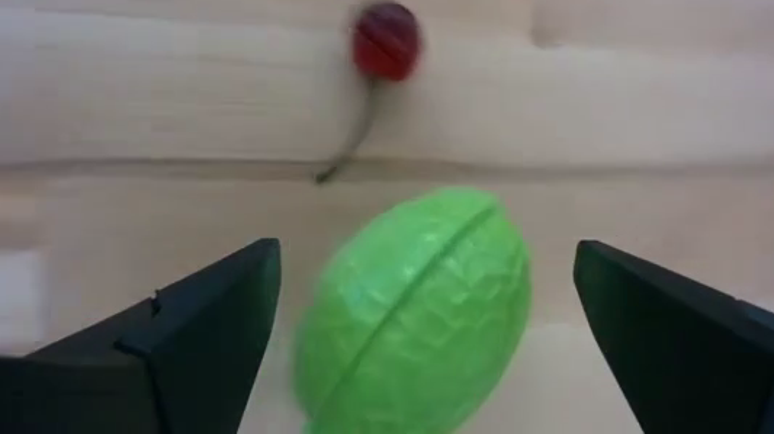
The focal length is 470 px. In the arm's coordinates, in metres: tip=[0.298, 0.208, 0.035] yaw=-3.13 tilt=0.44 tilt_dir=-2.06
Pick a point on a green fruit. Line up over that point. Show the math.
Green fruit: pixel (417, 315)
Going straight down, the gripper lands at: (430, 259)
Error right in the image ≈ -0.005 m
Error up in the image ≈ -0.011 m
Image right, in the arm's axes = (cos(yaw), sin(yaw)) = (cos(-3.13), sin(-3.13)) = (-1.000, -0.012)
Image up, in the arm's axes = (-sin(yaw), cos(yaw)) = (0.012, -1.000)
Move = error right · image right + error up · image up = -0.005 · (-1.000, -0.012) + (-0.011) · (0.012, -1.000) = (0.005, 0.011) m
Target = tip + move = (0.298, 0.208) + (0.005, 0.011) = (0.303, 0.219) m
Distance to move = √(0.005² + 0.011²) = 0.012 m
Lined up before the move (within 0.02 m)? 0.012 < 0.02, so yes
